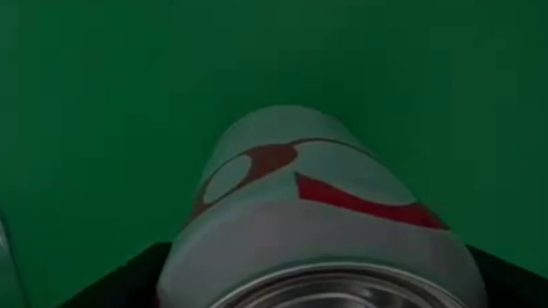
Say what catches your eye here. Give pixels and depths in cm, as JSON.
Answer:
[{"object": "silver can", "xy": [327, 296], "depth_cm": 7.1}]

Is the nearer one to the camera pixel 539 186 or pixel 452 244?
pixel 452 244

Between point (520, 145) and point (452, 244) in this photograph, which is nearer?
point (452, 244)

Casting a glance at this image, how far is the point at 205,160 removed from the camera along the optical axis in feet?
0.729

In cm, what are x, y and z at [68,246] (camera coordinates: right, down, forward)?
(-11.3, 5.1, 23.5)

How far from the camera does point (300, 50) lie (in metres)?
0.212

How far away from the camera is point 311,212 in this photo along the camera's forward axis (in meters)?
0.078

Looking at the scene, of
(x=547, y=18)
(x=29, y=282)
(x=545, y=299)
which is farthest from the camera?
(x=29, y=282)

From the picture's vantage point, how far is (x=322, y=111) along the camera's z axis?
21.3 centimetres

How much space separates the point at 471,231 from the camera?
0.220 meters

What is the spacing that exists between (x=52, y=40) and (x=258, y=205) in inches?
7.32

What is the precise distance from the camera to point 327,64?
8.35 inches

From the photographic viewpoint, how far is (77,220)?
232 millimetres

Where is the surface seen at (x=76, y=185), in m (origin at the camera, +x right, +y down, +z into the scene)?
(-0.105, 0.017, 0.229)

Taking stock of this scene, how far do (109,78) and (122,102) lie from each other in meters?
0.013

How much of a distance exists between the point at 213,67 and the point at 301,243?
0.157 meters

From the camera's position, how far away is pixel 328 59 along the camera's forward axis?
0.212 m

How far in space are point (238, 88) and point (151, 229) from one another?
8.8cm
